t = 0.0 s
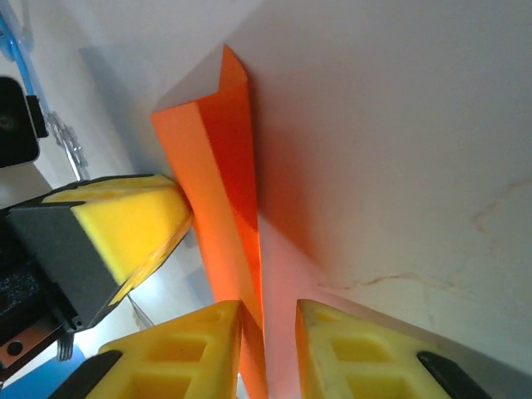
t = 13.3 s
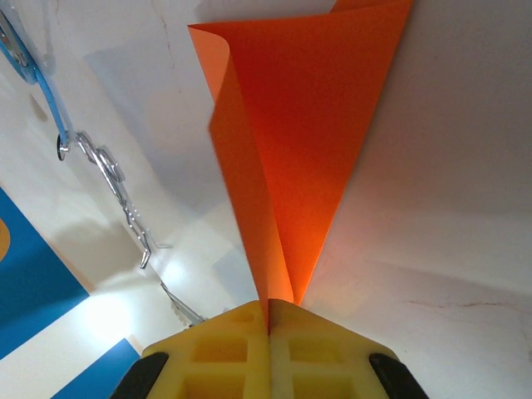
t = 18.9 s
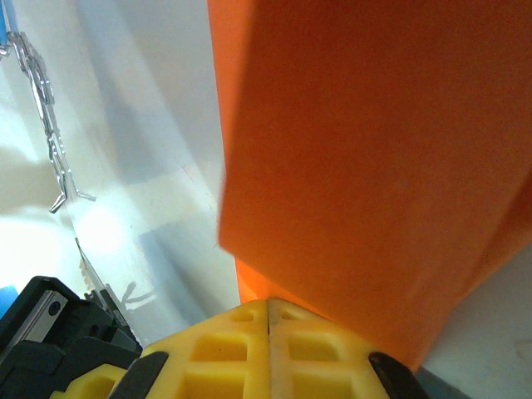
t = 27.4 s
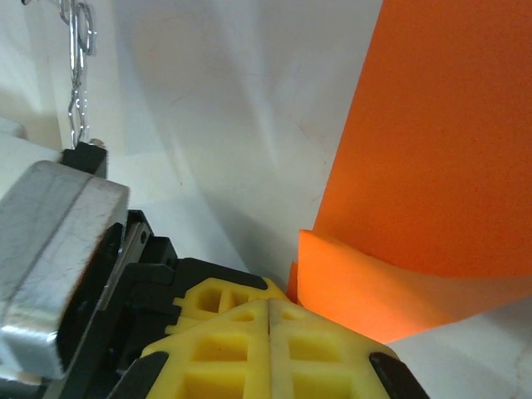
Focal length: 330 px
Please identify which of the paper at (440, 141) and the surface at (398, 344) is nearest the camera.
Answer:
the paper at (440, 141)
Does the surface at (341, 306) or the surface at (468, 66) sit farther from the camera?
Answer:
Probably the surface at (341, 306).
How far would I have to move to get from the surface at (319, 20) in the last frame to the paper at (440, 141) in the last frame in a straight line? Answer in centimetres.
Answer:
I get 6.1 cm.
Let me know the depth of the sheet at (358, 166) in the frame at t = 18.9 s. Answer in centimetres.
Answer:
About 6.3 cm from the camera.
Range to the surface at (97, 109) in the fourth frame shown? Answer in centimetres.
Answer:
The depth is 35.8 cm.
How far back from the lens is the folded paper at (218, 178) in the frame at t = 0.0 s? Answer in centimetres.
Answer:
9.3 cm or so.
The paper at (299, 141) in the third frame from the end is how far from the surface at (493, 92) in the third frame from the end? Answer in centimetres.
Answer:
They're about 5.4 cm apart.
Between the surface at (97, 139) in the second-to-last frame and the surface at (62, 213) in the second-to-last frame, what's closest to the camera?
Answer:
That's the surface at (97, 139) in the second-to-last frame.
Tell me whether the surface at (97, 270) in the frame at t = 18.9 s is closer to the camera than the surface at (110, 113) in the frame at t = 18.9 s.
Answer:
Nope
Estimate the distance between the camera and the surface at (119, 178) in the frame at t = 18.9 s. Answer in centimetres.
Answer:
20.4 cm.
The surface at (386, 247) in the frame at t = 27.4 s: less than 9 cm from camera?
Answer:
Nope
